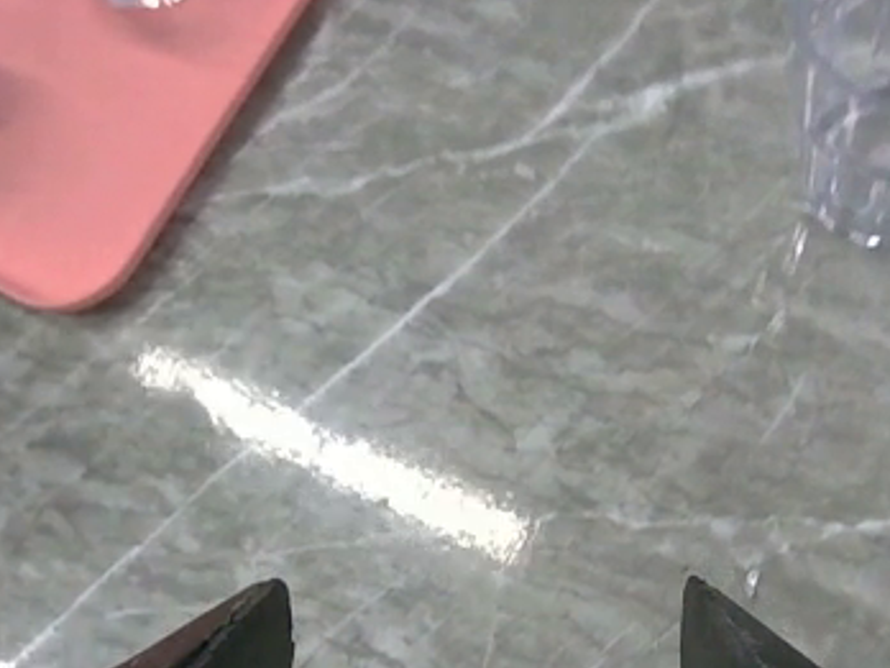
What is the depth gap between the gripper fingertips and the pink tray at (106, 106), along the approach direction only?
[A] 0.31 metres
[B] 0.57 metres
A
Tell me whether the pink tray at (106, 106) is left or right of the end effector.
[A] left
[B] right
A
